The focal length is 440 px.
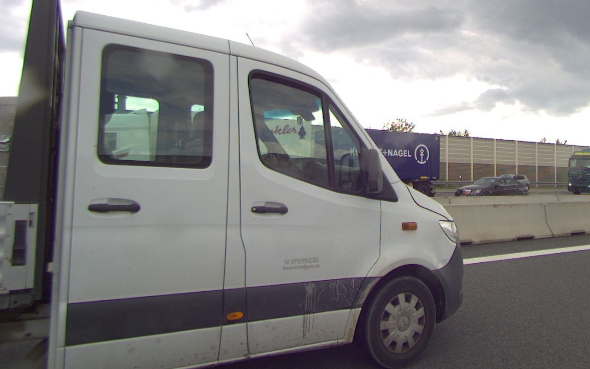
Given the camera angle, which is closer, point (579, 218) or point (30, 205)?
point (30, 205)

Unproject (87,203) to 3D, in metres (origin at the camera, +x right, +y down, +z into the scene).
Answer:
(-1.08, 0.09, 2.43)

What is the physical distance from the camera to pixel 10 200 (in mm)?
2253

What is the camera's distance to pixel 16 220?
7.47ft

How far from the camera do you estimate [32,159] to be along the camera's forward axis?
2.34 m

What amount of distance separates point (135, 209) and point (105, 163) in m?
0.30

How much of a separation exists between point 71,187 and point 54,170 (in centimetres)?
12

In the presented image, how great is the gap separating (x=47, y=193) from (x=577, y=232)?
37.3 feet

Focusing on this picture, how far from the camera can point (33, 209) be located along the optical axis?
2324 mm

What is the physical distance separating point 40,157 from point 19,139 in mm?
135

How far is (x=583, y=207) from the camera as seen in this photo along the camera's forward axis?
1085 centimetres

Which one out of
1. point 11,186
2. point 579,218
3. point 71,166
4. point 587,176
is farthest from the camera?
point 587,176

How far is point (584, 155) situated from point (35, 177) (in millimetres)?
41487

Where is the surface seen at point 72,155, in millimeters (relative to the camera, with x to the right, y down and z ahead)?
(-1127, -148, 2359)

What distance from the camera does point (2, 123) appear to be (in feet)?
7.45

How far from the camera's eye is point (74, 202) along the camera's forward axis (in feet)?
7.88

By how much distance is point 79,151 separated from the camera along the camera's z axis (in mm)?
2456

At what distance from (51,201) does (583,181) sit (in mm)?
41292

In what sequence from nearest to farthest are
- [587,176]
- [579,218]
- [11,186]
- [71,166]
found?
1. [11,186]
2. [71,166]
3. [579,218]
4. [587,176]

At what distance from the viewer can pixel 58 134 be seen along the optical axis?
2.35 meters

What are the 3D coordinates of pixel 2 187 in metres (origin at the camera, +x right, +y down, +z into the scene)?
(-1.38, 0.01, 2.23)

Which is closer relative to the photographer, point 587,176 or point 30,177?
point 30,177

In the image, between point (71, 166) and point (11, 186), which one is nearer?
point (11, 186)
